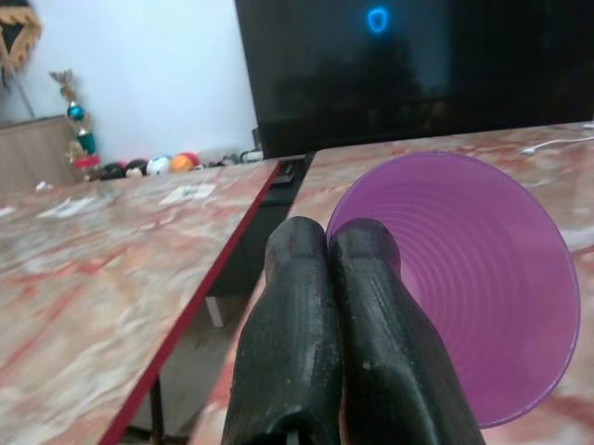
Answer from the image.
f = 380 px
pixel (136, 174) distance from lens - 1470 mm.
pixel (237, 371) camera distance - 65 mm.
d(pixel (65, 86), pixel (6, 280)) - 1222 mm.
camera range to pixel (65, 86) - 1448 mm.
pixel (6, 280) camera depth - 516 mm.
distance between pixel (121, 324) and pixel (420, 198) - 347 mm.
